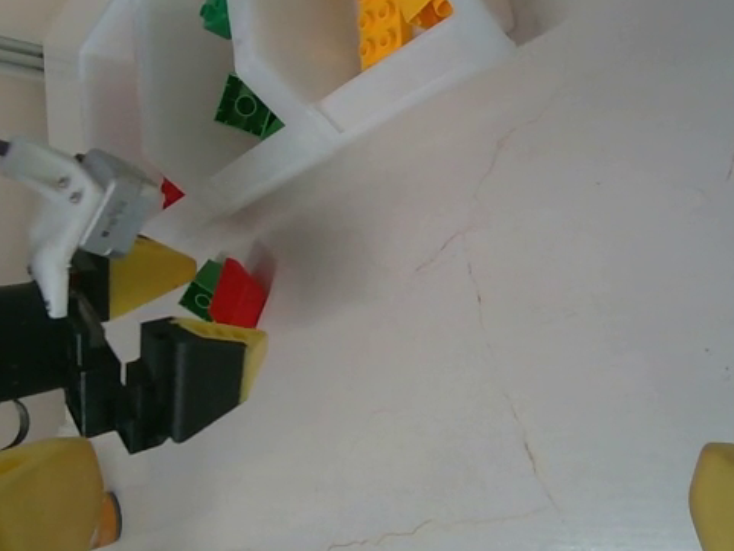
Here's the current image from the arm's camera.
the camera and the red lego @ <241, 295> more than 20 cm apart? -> Yes.
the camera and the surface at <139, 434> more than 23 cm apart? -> Yes.
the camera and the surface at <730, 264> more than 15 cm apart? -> Yes.
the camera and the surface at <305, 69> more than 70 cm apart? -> No.
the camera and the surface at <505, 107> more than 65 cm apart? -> No.
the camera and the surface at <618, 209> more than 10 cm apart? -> Yes.
